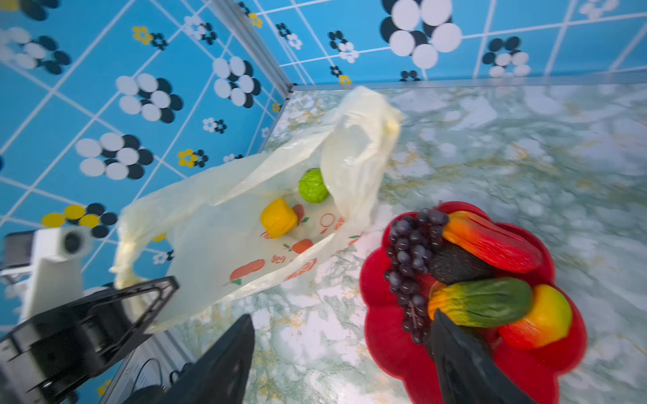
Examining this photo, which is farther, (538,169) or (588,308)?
(538,169)

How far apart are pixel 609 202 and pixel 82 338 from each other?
614 mm

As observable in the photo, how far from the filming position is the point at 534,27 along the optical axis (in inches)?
14.89

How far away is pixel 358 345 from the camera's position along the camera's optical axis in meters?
0.36

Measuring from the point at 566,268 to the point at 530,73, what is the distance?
0.35 m

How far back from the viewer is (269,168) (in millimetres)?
307

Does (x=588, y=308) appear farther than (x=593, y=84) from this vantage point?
No

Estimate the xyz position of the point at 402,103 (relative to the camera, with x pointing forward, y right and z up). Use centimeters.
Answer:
(52.3, 14.1, 20.1)

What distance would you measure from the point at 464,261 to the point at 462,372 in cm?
26.7

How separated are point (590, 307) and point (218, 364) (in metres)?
0.41

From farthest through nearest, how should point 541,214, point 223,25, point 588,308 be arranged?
point 223,25 > point 541,214 > point 588,308

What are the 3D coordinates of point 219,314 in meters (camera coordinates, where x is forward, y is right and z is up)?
(0.506, -0.274, -0.250)

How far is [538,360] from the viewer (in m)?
0.25

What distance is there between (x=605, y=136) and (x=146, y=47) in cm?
86.0

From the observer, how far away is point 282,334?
425 millimetres

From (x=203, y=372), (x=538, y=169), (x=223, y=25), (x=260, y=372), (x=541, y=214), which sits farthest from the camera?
(x=223, y=25)

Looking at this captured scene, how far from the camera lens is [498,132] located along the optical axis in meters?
0.41

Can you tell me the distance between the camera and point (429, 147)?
17.72 inches

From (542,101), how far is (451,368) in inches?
19.32

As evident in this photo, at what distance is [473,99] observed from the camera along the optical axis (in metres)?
0.45

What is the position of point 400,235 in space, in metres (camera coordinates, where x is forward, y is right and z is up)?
(0.319, 0.083, -0.053)

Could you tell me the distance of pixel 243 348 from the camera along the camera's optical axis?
8.5 centimetres
